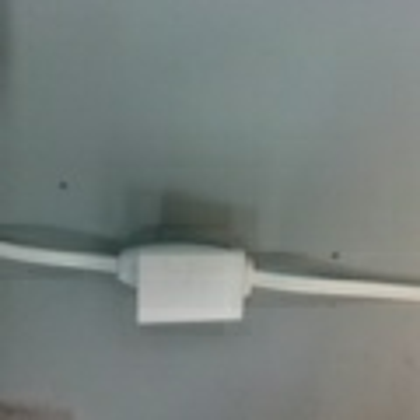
From this photo, how wide is the white block? roughly 0.030 metres
Length of the white block? roughly 0.042 metres
What's the range from the camera to the white block? roughly 0.213 metres
